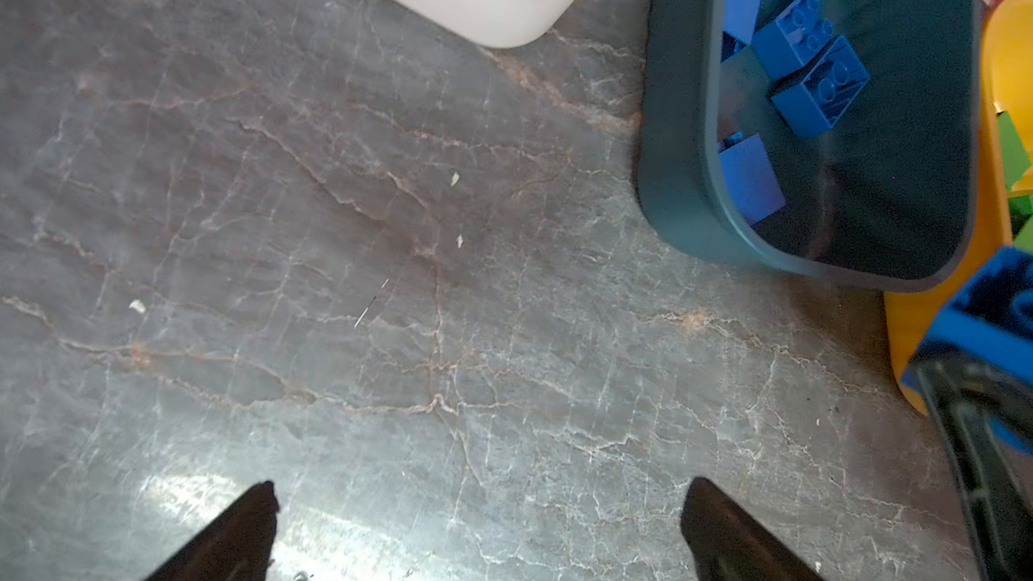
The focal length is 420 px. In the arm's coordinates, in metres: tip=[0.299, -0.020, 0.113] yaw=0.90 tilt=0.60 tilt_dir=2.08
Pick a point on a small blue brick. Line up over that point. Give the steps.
Small blue brick: at (817, 93)
Where the gripper would land: (418, 403)
Error right in the image ~ 0.226 m
Error up in the image ~ 0.158 m
Image right, in the arm's axes = (cos(yaw), sin(yaw)) = (cos(0.90), sin(0.90)) = (0.622, 0.783)
Image up, in the arm's axes = (-sin(yaw), cos(yaw)) = (-0.783, 0.622)
Move = error right * image right + error up * image up = 0.226 * (0.622, 0.783) + 0.158 * (-0.783, 0.622) = (0.017, 0.275) m
Goal = tip + move = (0.299, -0.020) + (0.017, 0.275) = (0.316, 0.255) m
Length of the move = sqrt(0.017**2 + 0.275**2) = 0.276 m
Lined up before moving (within 0.02 m)? 0.276 >= 0.02, so no
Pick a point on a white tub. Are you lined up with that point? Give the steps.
White tub: at (498, 1)
Where the gripper would land: (418, 403)
Error right in the image ~ 0.025 m
Error up in the image ~ 0.159 m
Image right, in the arm's axes = (cos(yaw), sin(yaw)) = (cos(0.90), sin(0.90)) = (0.622, 0.783)
Image up, in the arm's axes = (-sin(yaw), cos(yaw)) = (-0.783, 0.622)
Move = error right * image right + error up * image up = 0.025 * (0.622, 0.783) + 0.159 * (-0.783, 0.622) = (-0.109, 0.118) m
Goal = tip + move = (0.299, -0.020) + (-0.109, 0.118) = (0.190, 0.098) m
Length of the move = sqrt((-0.109)**2 + 0.118**2) = 0.161 m
Lined up (within 0.02 m)? 0.161 >= 0.02, so no
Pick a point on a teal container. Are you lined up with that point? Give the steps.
Teal container: at (874, 220)
Where the gripper would land: (418, 403)
Error right in the image ~ 0.259 m
Error up in the image ~ 0.089 m
Image right, in the arm's axes = (cos(yaw), sin(yaw)) = (cos(0.90), sin(0.90)) = (0.622, 0.783)
Image up, in the arm's axes = (-sin(yaw), cos(yaw)) = (-0.783, 0.622)
Move = error right * image right + error up * image up = 0.259 * (0.622, 0.783) + 0.089 * (-0.783, 0.622) = (0.091, 0.258) m
Goal = tip + move = (0.299, -0.020) + (0.091, 0.258) = (0.390, 0.238) m
Length of the move = sqrt(0.091**2 + 0.258**2) = 0.274 m
Lined up (within 0.02 m)? 0.274 >= 0.02, so no
